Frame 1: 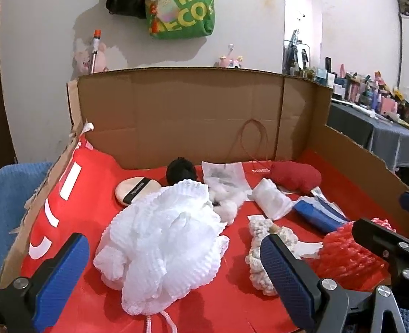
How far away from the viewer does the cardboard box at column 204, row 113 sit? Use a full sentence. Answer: From the look of it, the cardboard box at column 204, row 113 is 28.7 centimeters from the camera.
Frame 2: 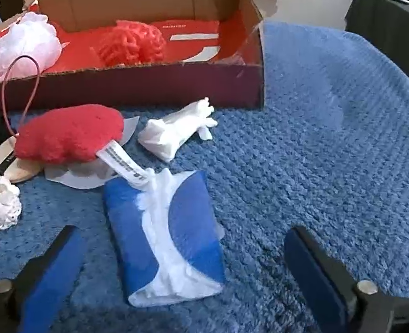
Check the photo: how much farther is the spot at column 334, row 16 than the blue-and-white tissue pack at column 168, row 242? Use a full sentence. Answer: The additional distance from the camera to the spot at column 334, row 16, beyond the blue-and-white tissue pack at column 168, row 242, is 98.1 centimeters.
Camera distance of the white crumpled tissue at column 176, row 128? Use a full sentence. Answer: Along the camera's viewing axis, the white crumpled tissue at column 176, row 128 is 16.7 centimeters out.
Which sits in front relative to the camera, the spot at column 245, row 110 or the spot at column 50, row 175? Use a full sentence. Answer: Between the spot at column 245, row 110 and the spot at column 50, row 175, the one more in the foreground is the spot at column 50, row 175.
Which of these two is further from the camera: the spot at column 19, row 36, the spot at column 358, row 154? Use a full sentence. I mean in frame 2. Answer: Comparing how far the spot at column 19, row 36 and the spot at column 358, row 154 are from the camera, the farther is the spot at column 19, row 36.
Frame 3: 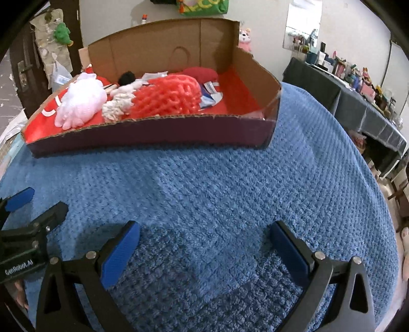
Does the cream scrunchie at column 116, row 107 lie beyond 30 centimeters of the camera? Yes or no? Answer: no
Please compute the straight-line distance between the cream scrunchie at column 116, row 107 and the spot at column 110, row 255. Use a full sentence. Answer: The direct distance between the cream scrunchie at column 116, row 107 and the spot at column 110, row 255 works out to 16.8 centimeters.
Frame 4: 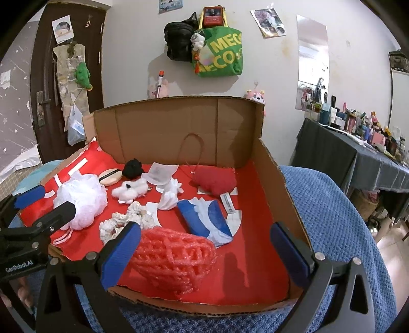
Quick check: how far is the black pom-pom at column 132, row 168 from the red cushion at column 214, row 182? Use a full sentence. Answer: distance from the black pom-pom at column 132, row 168 to the red cushion at column 214, row 182 is roughly 15.0 centimeters
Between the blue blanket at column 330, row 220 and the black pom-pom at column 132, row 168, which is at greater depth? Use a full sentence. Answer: Comparing the black pom-pom at column 132, row 168 and the blue blanket at column 330, row 220, the more distant object is the black pom-pom.
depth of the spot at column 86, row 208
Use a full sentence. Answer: The range from the camera to the spot at column 86, row 208 is 14.9 centimeters.
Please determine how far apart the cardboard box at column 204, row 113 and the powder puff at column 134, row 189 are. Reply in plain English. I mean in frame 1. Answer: Straight-line distance, the cardboard box at column 204, row 113 to the powder puff at column 134, row 189: 13.3 centimeters.
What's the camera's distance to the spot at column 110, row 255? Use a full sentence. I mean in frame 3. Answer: Seen from the camera, the spot at column 110, row 255 lies at a depth of 6.4 centimeters.
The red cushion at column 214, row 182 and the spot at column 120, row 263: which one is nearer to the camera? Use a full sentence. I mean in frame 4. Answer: The nearer to the camera, of the red cushion at column 214, row 182 and the spot at column 120, row 263, is the spot at column 120, row 263.
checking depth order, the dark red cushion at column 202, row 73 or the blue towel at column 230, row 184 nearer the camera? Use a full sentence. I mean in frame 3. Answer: For the dark red cushion at column 202, row 73 versus the blue towel at column 230, row 184, closer to the camera is the blue towel.
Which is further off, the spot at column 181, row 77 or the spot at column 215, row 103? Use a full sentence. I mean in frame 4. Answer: Depth comparison of the spot at column 181, row 77 and the spot at column 215, row 103: the farther is the spot at column 181, row 77.
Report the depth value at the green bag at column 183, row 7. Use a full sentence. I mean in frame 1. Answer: The camera depth at the green bag at column 183, row 7 is 81.9 centimeters.
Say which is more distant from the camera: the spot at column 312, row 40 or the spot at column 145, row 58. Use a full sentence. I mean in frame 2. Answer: Between the spot at column 312, row 40 and the spot at column 145, row 58, the object deeper in the scene is the spot at column 312, row 40.
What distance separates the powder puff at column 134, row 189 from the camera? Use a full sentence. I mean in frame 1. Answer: The camera's distance to the powder puff at column 134, row 189 comes out to 23.6 centimeters.
